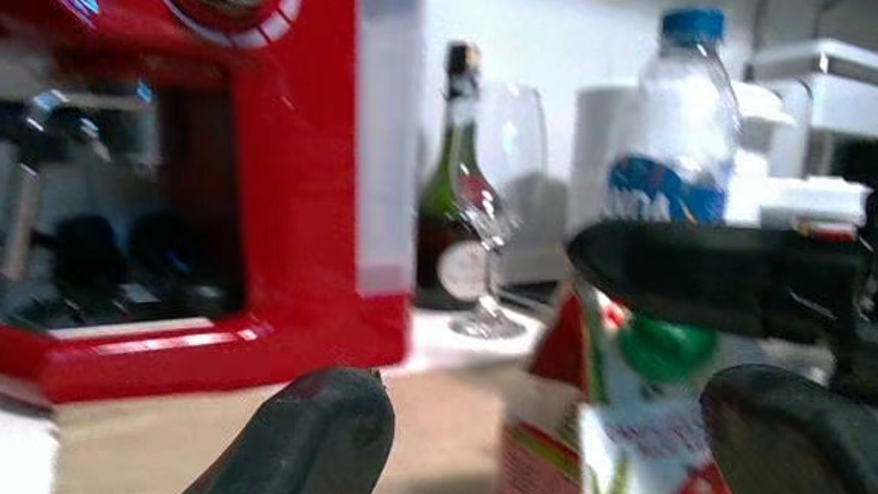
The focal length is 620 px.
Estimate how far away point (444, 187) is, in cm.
54.1
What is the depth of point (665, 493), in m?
0.188
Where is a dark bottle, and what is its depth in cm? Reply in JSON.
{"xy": [452, 255], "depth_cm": 54.5}
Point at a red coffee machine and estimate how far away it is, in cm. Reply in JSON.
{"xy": [261, 75], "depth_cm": 33.2}
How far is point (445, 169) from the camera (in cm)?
54.3
